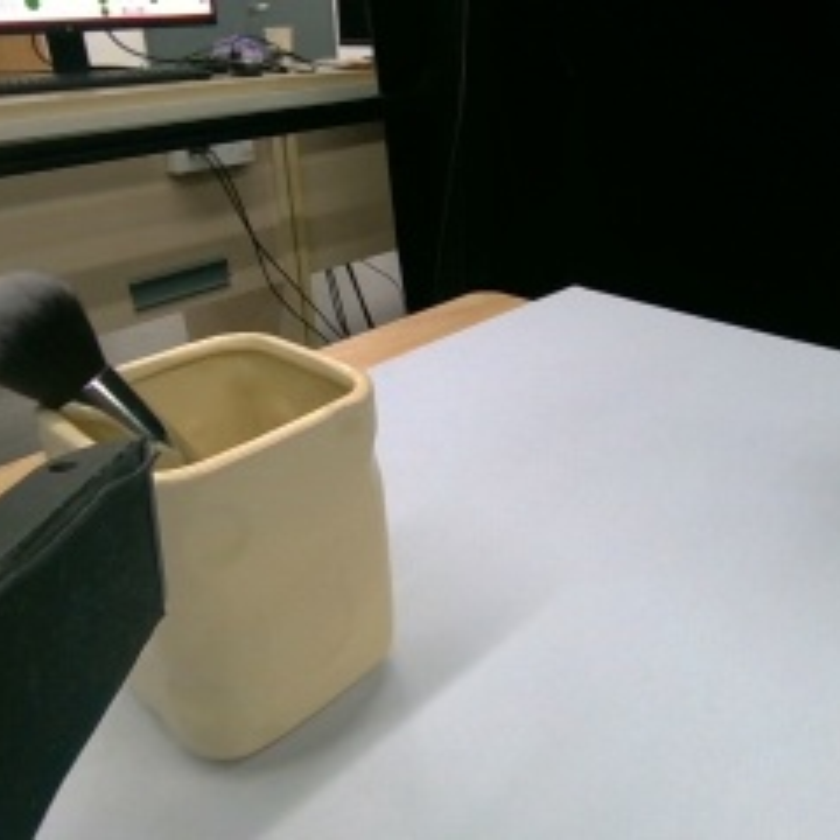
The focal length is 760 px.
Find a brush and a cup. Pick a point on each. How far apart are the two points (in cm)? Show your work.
Brush: pixel (50, 351), depth ≈ 21.2 cm
Cup: pixel (246, 540), depth ≈ 20.2 cm
Offset in the image plane ≈ 7.7 cm
Depth offset = 21.2 - 20.2 = 1.0 cm
Straight-line distance = sqrt(offset in the image plane^2 + depth offset^2) = sqrt(7.7^2 + 1.0^2) = 7.8 cm
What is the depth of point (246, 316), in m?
1.673
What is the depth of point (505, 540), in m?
0.337
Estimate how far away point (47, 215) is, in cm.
129.7
